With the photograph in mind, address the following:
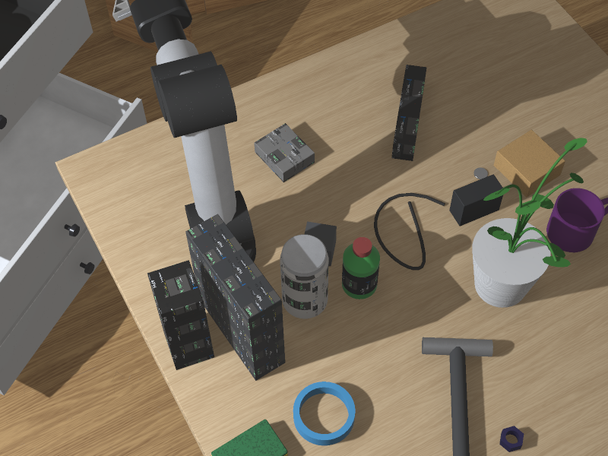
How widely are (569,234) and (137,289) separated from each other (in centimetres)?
72.4

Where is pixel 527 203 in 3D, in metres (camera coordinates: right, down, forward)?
(0.325, -0.036, 1.481)

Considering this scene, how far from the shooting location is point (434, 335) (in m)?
1.650

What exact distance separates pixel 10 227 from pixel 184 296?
89.5 cm

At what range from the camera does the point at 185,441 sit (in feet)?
7.545

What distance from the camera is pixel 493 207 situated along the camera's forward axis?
69.19 inches

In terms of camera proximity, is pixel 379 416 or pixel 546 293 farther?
pixel 546 293

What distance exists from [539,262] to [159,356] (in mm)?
621

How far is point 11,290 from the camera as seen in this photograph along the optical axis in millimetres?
2043

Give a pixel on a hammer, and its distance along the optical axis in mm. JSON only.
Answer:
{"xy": [458, 381], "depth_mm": 1580}

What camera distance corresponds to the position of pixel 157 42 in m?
1.553

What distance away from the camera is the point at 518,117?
188.6cm

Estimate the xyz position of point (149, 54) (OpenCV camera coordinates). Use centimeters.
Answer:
(-44.3, -49.7, 291.8)

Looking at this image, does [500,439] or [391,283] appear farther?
[391,283]

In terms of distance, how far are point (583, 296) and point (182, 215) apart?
69.3cm

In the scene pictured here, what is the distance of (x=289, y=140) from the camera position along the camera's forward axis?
1824 mm

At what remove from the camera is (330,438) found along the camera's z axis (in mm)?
1534

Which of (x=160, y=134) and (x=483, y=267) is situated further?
(x=160, y=134)
